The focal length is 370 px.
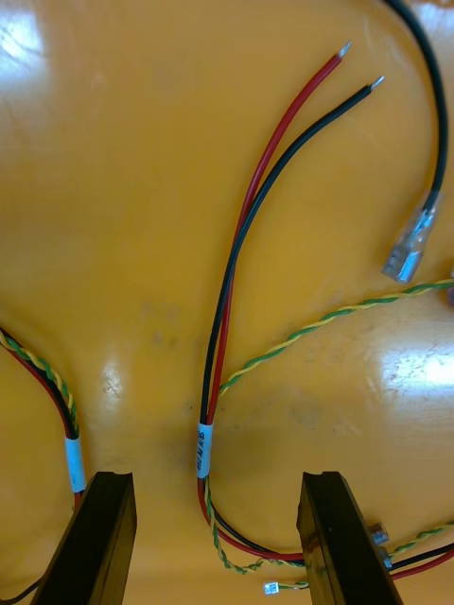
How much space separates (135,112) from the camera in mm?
80

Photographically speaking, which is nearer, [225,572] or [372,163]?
[372,163]

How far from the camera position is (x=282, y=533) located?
144 millimetres

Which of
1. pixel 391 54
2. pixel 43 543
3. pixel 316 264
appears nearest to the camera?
pixel 391 54

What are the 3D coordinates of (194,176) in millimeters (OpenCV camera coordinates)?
(-6, -29, 86)

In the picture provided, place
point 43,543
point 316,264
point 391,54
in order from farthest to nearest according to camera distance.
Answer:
point 43,543, point 316,264, point 391,54

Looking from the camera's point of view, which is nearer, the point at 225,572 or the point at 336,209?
the point at 336,209

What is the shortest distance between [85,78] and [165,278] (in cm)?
4.7

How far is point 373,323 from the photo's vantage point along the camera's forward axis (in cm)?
10.3

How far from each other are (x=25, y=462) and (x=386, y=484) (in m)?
0.127

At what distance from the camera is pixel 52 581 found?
2.82 inches

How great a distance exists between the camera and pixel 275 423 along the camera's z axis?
119 mm

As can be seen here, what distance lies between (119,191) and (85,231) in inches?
0.53

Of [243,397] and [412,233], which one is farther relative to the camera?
[243,397]

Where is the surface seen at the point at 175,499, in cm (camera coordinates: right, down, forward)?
(-1.6, 7.2, 13.5)

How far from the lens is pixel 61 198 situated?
88 mm

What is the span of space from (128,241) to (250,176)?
33mm

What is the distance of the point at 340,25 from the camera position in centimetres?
7.3

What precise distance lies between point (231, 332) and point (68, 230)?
0.050 m

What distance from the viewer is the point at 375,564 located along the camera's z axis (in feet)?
0.244

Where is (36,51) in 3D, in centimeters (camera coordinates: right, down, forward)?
(-3.7, -5.1, 7.5)

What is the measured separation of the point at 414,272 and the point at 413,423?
53 mm

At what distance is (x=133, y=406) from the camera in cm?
11.6
